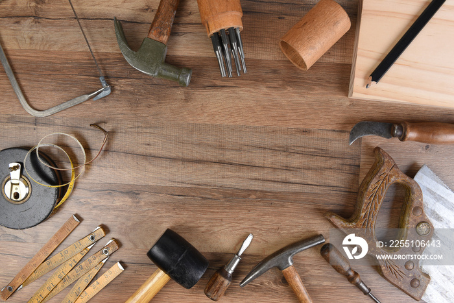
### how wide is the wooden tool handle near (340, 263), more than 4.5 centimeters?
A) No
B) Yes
A

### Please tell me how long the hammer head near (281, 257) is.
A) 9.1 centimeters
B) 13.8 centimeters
B

